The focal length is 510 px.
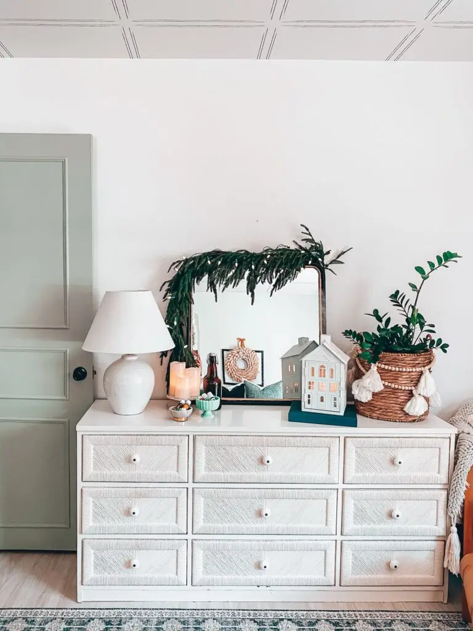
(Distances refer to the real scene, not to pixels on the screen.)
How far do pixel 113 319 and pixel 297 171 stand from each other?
43.3 inches

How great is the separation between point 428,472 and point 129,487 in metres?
1.22

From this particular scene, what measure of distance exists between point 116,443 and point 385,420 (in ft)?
3.71

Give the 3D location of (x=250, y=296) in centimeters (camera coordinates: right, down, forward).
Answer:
(7, -9, 238)

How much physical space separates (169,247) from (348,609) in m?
1.74

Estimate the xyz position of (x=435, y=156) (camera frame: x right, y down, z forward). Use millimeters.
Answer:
(938, -752, 2393)

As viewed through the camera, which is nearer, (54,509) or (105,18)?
(105,18)

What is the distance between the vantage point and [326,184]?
94.3 inches

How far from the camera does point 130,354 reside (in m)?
2.15

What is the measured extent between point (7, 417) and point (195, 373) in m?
0.95

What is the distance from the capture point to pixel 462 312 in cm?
243

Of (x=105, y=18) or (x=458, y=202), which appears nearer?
(x=105, y=18)

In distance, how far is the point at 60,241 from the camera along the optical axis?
237 centimetres

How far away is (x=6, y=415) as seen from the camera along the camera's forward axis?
2.41 metres

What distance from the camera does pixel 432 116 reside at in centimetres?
238

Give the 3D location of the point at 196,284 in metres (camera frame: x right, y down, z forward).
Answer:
(-0.19, -0.14, 2.39)

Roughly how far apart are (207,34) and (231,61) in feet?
0.89

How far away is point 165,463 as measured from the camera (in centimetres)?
206

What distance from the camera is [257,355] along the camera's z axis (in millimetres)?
2383

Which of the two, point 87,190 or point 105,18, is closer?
point 105,18

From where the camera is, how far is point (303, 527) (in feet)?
6.81
